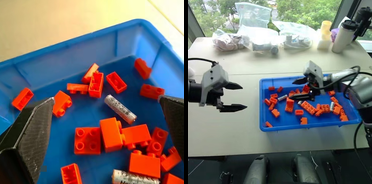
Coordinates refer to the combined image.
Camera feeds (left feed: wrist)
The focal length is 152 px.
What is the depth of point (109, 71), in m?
0.238
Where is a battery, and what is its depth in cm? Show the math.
Location: (120, 109)
Endpoints: (105, 97), (134, 120)
Span in pixels = sqrt((134 - 105)^2 + (120 - 97)^2) = 37 px
Actual span: about 4.6 cm
Distance = focal length * actual span / span in pixels = 152 * 4.6 / 37 = 18.9 cm
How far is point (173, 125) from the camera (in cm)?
8.3
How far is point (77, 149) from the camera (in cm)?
17.2
